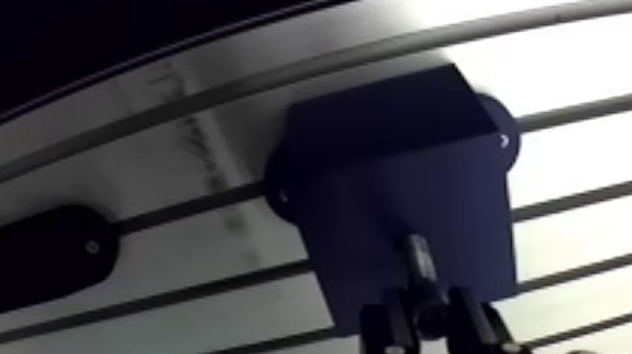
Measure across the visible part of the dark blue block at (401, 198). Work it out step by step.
Real size ≈ 7.6 cm
Edge pixels: (292, 224), (507, 174)
Size in pixels = √((507 - 292)² + (224 - 174)²) = 221 px
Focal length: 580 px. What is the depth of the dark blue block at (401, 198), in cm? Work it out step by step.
Depth = focal length × real size / size in pixels = 580 × 7.6 / 221 = 19.9 cm
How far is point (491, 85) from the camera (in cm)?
24.2
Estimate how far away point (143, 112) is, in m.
0.25
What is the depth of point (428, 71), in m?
0.23
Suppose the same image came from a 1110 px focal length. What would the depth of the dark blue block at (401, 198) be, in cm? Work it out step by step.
Depth = focal length × real size / size in pixels = 1110 × 7.6 / 221 = 38.2 cm
